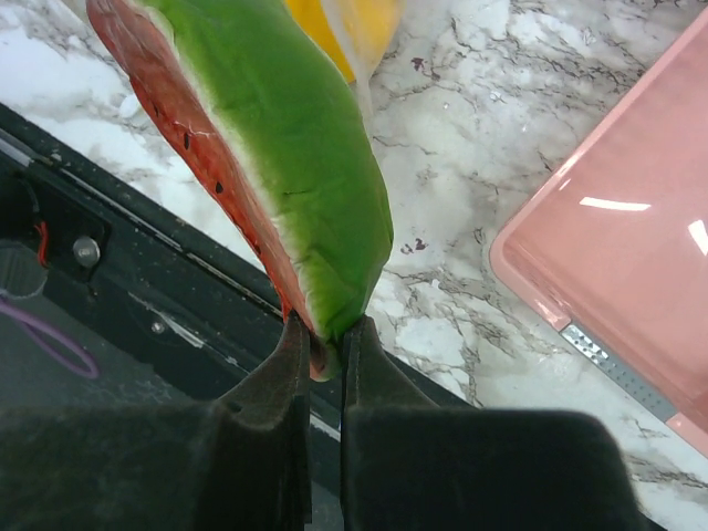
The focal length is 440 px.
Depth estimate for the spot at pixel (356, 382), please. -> 8.7cm.
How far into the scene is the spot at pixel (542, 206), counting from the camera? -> 31.8cm.
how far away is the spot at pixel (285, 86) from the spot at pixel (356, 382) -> 6.9cm.
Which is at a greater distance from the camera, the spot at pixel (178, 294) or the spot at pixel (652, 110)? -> The spot at pixel (178, 294).
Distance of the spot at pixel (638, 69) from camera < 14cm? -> No.
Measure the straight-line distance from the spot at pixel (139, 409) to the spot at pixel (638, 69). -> 35.7cm.
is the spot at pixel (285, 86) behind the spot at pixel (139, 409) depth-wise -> Yes.
